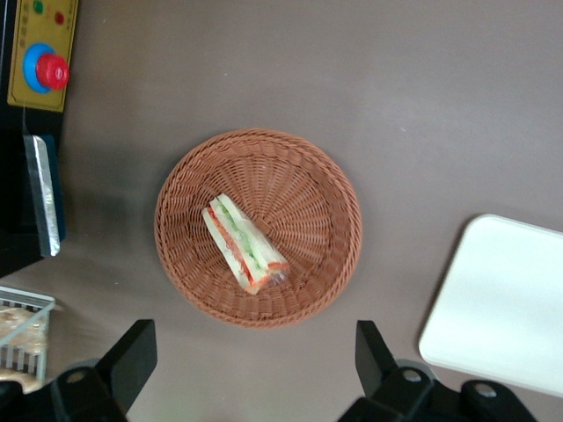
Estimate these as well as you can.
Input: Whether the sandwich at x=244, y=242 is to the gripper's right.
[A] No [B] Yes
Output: A
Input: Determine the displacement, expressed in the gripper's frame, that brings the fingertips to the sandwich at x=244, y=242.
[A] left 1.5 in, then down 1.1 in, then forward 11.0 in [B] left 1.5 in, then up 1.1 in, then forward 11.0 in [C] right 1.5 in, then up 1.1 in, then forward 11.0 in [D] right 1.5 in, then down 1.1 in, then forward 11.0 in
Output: A
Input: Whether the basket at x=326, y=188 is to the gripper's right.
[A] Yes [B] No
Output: A
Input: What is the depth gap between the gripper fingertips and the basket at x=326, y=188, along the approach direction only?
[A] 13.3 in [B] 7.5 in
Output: A
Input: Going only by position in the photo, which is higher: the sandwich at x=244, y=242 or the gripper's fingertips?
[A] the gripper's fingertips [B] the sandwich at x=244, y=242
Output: B
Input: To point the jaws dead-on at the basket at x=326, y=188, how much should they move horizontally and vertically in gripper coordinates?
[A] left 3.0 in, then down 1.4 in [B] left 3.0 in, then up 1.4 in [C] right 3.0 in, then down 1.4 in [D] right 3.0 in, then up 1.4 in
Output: D
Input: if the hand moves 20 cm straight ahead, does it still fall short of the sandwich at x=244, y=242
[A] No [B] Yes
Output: B
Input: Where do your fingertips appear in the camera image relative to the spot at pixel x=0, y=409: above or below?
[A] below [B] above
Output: B
